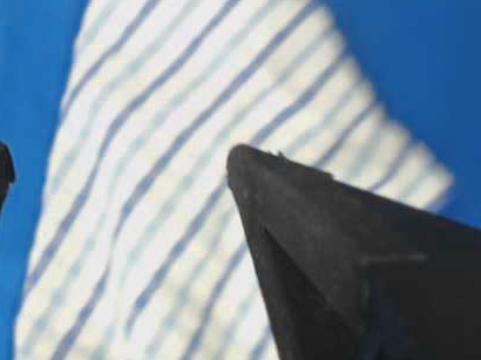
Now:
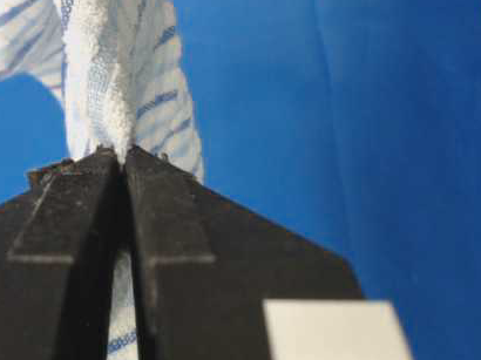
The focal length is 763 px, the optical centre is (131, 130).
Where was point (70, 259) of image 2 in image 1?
on the gripper
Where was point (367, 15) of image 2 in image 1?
out of view
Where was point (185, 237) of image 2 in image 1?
on the gripper
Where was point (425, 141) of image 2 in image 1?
out of view
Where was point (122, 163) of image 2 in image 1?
on the gripper
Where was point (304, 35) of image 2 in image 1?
out of view
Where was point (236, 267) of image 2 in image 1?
on the gripper
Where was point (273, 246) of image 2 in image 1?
on the gripper
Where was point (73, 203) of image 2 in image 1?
on the gripper
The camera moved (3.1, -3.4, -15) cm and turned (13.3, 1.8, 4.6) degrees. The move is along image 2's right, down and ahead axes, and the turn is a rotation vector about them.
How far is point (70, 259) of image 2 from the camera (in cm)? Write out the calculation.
In image 1: it moves with the camera, so can't triangulate
Estimated depth ≈ 8.8 cm
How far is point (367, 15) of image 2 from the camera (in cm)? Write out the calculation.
In image 1: out of view, so can't triangulate
Estimated depth ≈ 54.4 cm
